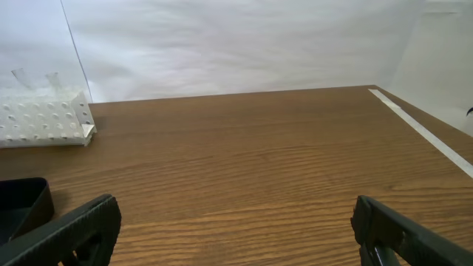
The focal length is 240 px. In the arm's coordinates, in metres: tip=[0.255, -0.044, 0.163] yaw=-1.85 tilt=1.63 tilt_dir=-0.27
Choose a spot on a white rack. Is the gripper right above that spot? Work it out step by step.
White rack: at (44, 122)
Where the gripper would land: below the image
Gap right in the image ≈ -0.342 m
Gap up in the image ≈ 0.266 m
Image right, in the arm's axes = (cos(yaw), sin(yaw)) = (cos(-1.85), sin(-1.85)) = (-0.276, -0.961)
Image up, in the arm's axes = (-sin(yaw), cos(yaw)) = (0.961, -0.276)
Move = gap right × image right + gap up × image up = -0.342 × (-0.276, -0.961) + 0.266 × (0.961, -0.276) = (0.350, 0.255) m
Goal = tip + move = (0.255, -0.044) + (0.350, 0.255) = (0.605, 0.211) m
Distance to move = √(0.350² + 0.255²) = 0.433 m
Lined up (within 0.02 m)? 0.433 ≥ 0.02, so no
